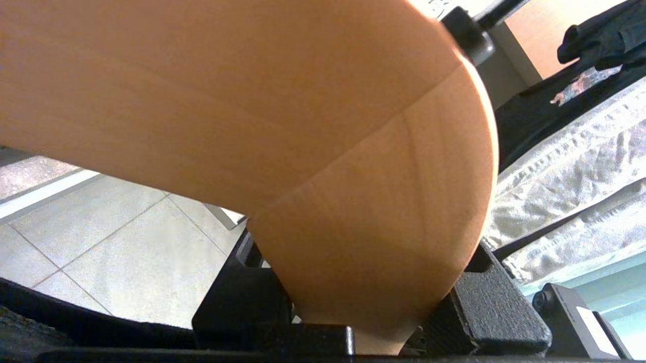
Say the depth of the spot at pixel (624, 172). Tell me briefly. Looking through the camera, the spot at pixel (624, 172) is about 74.2cm away.
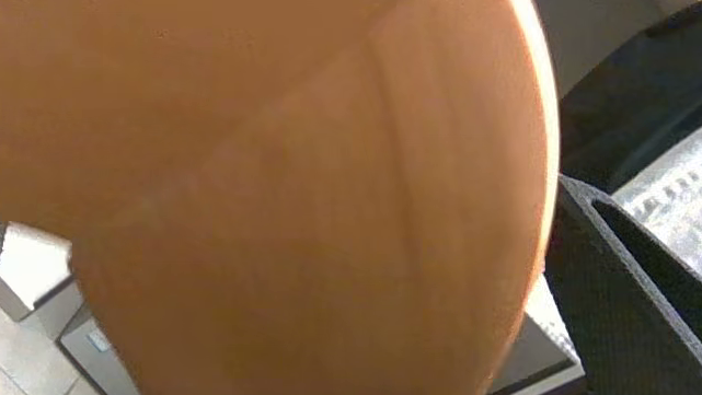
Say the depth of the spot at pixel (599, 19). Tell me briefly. Looking through the camera, the spot at pixel (599, 19) is about 184.7cm away.
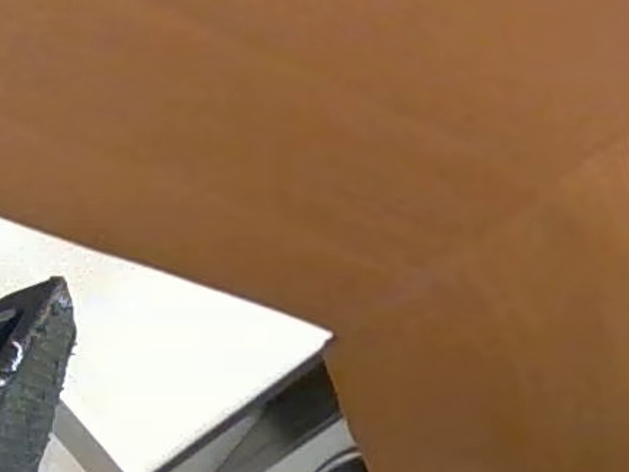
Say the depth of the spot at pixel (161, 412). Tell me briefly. Looking through the camera, the spot at pixel (161, 412) is about 180.9cm away.
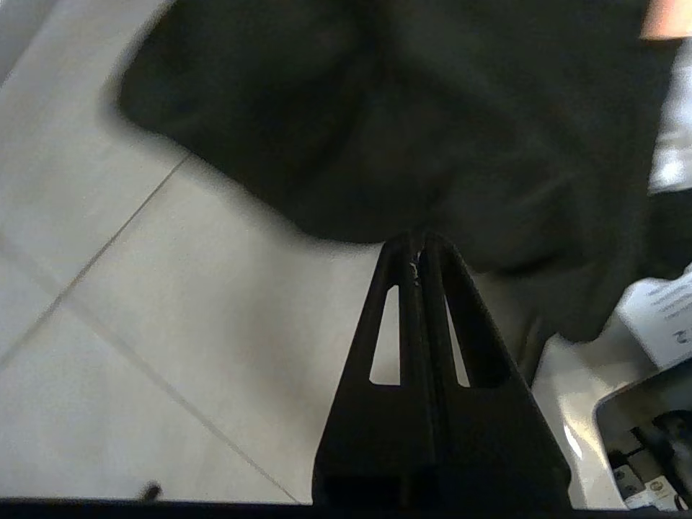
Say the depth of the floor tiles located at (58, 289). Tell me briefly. Looking through the camera, the floor tiles located at (58, 289) is about 77.8cm away.
